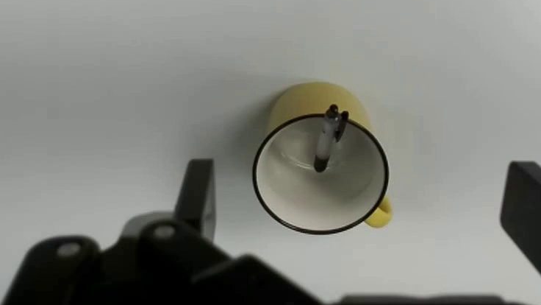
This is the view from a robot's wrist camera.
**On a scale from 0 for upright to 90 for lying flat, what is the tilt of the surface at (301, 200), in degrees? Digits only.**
5

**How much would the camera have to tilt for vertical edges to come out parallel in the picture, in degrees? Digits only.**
62

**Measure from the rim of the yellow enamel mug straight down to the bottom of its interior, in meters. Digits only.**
0.079

